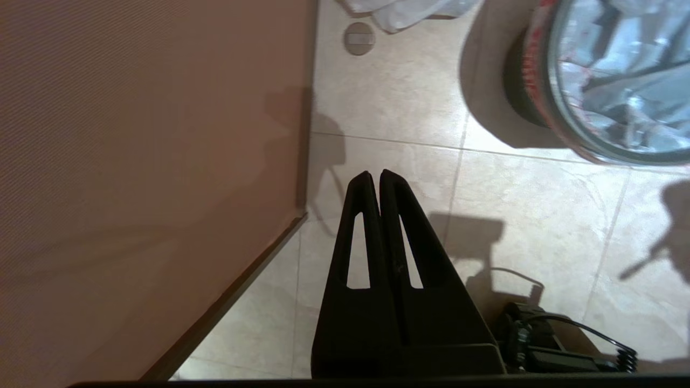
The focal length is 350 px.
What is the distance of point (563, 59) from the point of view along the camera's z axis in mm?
388

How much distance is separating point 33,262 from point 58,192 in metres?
0.040

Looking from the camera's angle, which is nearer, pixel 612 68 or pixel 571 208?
pixel 612 68

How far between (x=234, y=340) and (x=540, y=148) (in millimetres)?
807

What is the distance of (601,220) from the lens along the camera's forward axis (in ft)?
2.181

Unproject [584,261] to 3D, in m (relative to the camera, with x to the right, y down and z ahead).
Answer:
(0.476, 0.124, 0.689)

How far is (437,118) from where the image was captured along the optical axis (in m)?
0.667

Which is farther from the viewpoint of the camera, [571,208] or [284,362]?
[284,362]

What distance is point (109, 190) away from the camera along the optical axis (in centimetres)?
23.3

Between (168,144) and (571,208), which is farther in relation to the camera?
(571,208)

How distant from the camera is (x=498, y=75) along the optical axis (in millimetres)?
631

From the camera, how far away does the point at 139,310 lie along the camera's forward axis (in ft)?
0.919

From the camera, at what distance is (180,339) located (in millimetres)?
341

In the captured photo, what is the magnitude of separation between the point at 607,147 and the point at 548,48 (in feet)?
0.432

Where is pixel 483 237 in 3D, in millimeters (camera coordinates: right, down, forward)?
(282, 79, 710)

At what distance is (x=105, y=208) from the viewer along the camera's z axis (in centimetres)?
23.2

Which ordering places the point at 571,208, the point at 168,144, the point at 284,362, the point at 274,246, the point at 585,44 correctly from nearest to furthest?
the point at 168,144
the point at 585,44
the point at 274,246
the point at 571,208
the point at 284,362

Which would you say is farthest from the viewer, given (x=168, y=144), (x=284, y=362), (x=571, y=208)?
(x=284, y=362)

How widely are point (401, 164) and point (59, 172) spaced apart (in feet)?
1.892

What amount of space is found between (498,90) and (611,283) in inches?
17.60

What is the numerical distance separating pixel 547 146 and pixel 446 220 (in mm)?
230

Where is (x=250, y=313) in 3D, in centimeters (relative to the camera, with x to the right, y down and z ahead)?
(-22.4, 27.5, 83.9)

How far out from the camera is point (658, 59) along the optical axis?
44.4 cm
